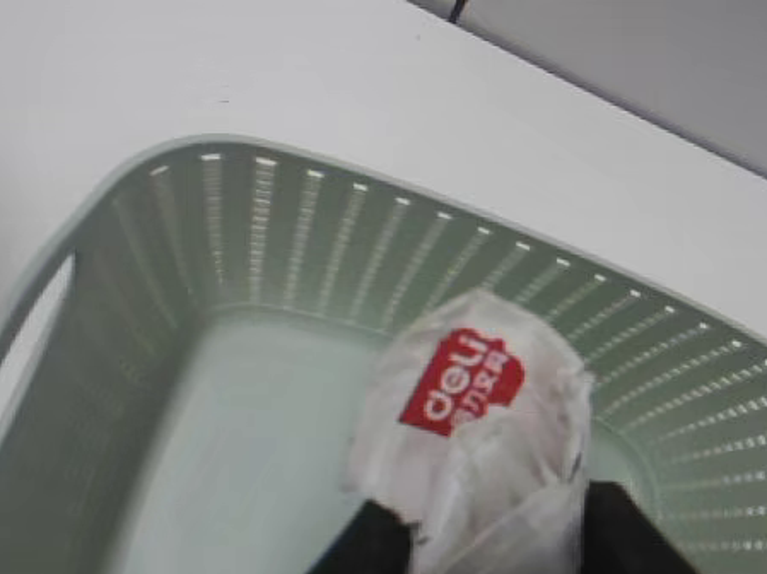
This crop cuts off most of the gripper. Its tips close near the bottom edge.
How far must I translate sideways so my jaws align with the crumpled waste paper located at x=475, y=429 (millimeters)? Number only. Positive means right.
-3
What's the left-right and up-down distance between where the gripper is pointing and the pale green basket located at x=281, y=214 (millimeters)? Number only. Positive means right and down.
-54, -22
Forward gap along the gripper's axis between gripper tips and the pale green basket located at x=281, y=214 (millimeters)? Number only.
117
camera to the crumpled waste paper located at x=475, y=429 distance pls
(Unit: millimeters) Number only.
109
